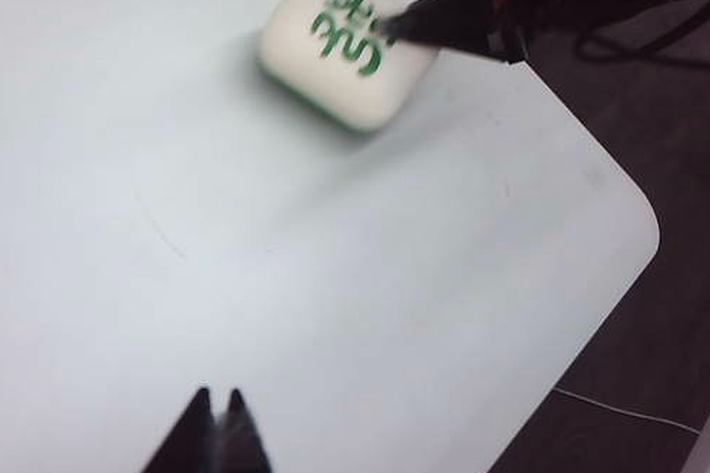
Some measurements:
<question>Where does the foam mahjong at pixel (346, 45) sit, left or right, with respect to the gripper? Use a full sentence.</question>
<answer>To bring the tool in line with the foam mahjong at pixel (346, 45), nudge it right.</answer>
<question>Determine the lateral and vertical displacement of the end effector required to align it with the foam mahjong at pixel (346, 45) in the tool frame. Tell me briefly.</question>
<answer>It's 5 centimeters to the right and 5 centimeters down.</answer>
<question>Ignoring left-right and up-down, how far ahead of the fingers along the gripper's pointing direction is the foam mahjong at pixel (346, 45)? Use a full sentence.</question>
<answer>Along the tool axis, the foam mahjong at pixel (346, 45) sits beyond the tool tip by 31 centimeters.</answer>
